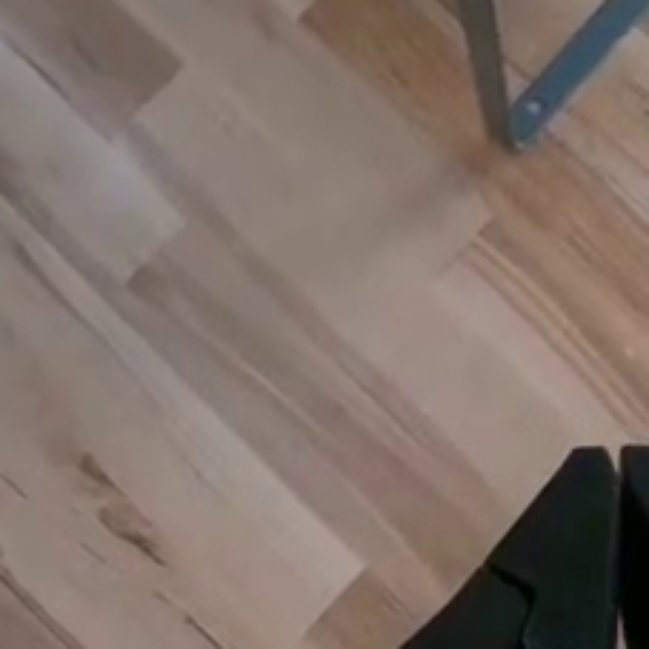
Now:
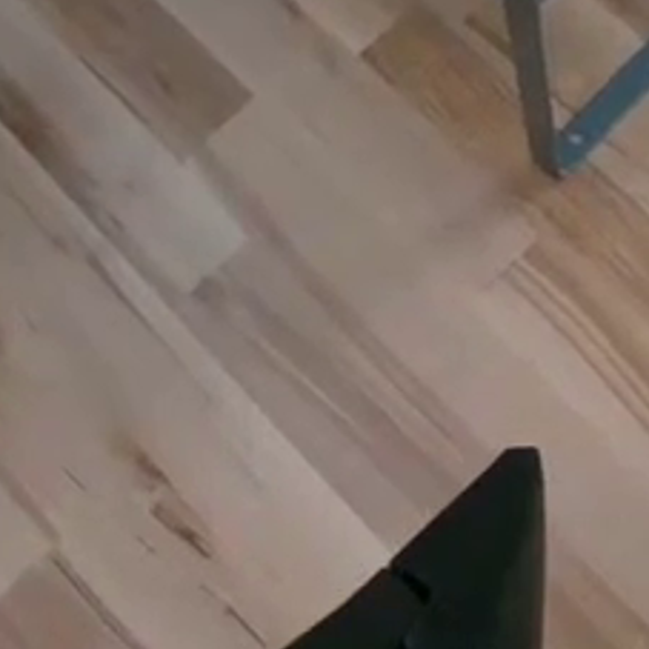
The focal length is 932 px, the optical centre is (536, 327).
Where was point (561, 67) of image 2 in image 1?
[516, 30]
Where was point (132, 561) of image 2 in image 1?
[80, 571]
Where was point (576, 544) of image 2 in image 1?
hidden
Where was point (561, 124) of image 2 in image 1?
[517, 94]
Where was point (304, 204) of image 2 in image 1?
[245, 184]
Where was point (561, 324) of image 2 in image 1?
[523, 307]
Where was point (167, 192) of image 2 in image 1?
[95, 174]
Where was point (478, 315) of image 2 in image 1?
[436, 300]
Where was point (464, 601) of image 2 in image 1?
on the gripper
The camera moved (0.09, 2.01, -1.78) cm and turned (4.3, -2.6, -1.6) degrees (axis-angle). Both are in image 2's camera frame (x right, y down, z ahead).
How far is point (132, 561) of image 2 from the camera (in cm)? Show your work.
Match in image 1: (80, 571)
Lens distortion: small
Corrected for the turn = (80, 571) rotated by (-4.3, 2.6, 1.6) degrees = (114, 629)
Disparity in y = 629 - 561 = 68 px
Pixels from centre = 629 - 327 = 302 px
Depth = (focal length · move down - pixels from centre · move ahead) / disparity = (932 · 2.01 - 302 · (-1.78)) / 68 = (1873.32 - (-537.56)) / 68 = 2410.88 / 68 = 35.5 cm
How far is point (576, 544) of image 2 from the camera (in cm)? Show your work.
Match in image 1: hidden, so can't triangulate
Depth by eye ≈ 34.7 cm
